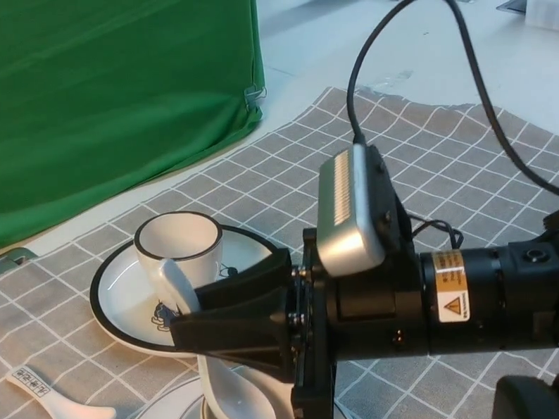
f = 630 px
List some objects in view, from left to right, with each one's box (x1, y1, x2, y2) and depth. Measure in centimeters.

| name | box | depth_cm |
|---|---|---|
| white saucer | [89, 225, 277, 357] | 60.2 |
| white cup | [134, 211, 222, 288] | 58.0 |
| clear plastic bag | [357, 70, 413, 94] | 104.4 |

